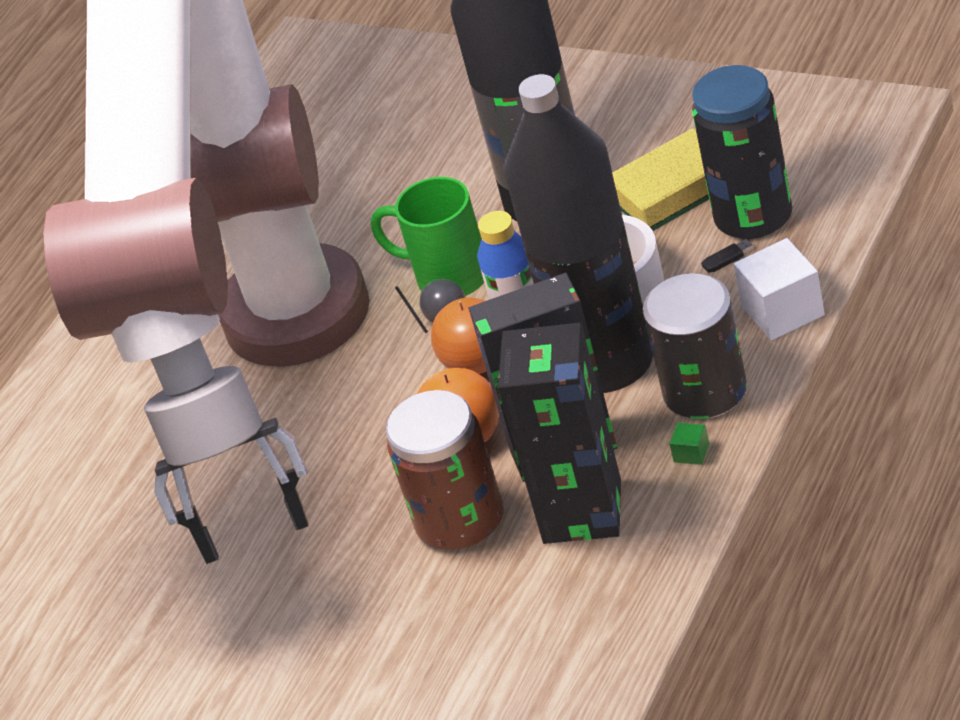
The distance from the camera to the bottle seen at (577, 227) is 2.14 m.
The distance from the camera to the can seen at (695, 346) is 2.16 m.
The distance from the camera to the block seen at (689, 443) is 2.17 m.
